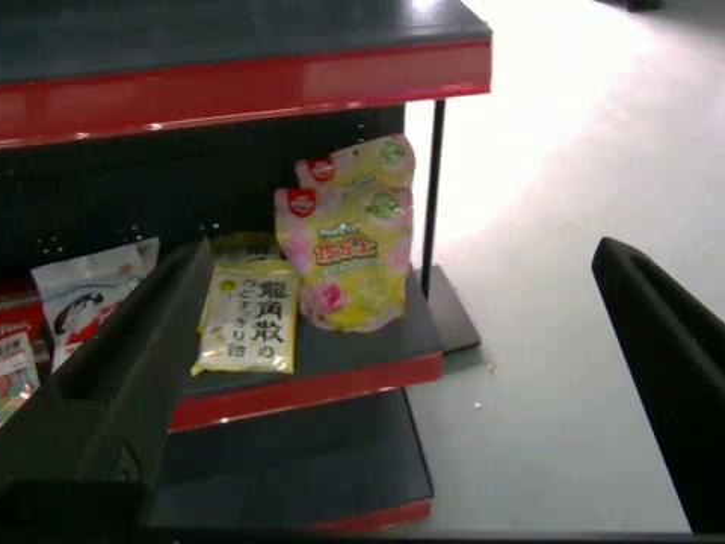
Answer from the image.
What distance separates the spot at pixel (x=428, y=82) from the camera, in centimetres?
37.7 centimetres
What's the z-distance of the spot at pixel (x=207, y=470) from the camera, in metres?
1.002 metres
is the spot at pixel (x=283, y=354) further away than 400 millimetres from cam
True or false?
true
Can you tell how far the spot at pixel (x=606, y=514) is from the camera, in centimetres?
105.1 centimetres
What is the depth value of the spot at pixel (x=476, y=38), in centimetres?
37.2 centimetres
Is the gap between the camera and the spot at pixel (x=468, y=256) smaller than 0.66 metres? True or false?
false
